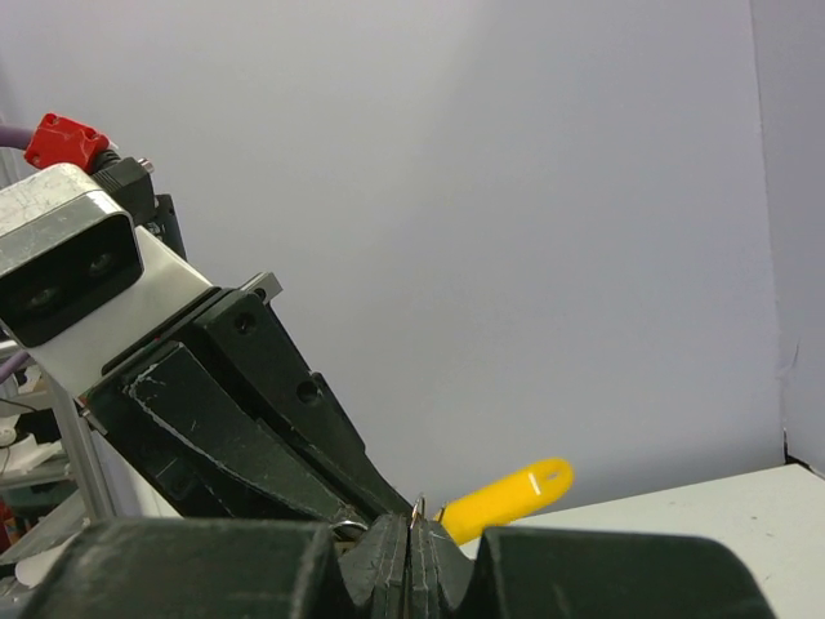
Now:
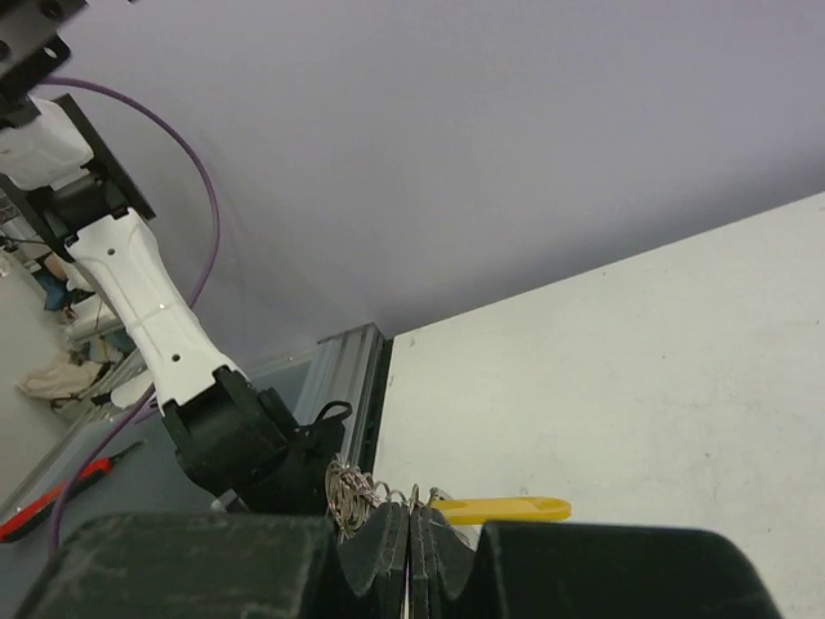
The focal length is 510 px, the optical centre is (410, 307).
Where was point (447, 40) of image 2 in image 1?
[436, 322]
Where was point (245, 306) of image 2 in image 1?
hidden
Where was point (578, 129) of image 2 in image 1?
[518, 399]
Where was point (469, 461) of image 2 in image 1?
out of view
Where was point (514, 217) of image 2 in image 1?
[462, 454]
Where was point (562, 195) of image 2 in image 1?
[501, 444]
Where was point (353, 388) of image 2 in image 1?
hidden
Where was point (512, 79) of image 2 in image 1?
[477, 356]
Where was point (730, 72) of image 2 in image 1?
[623, 382]
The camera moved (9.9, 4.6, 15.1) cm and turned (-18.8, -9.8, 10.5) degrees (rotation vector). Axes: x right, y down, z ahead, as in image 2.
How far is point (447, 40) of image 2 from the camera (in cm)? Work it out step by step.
Match in image 1: (436, 322)
Lens distortion: small
With the camera's turn undone = (436, 322) rotated by (18.8, 9.8, -10.5) degrees = (515, 135)
Shift in y = 135 − 40 = 95 px
Pixels from centre = 135 − 307 = -172 px
Depth = (focal length × move down − pixels from centre × move ahead) / shift = (510 × 4.6 − (-172) × 15.1) / 95 = (2346 − (-2597.2)) / 95 = 4943.2 / 95 = 52.0 cm
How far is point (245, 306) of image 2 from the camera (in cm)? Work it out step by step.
Match in image 1: hidden, so can't triangulate
Estimated depth ≈ 70.2 cm
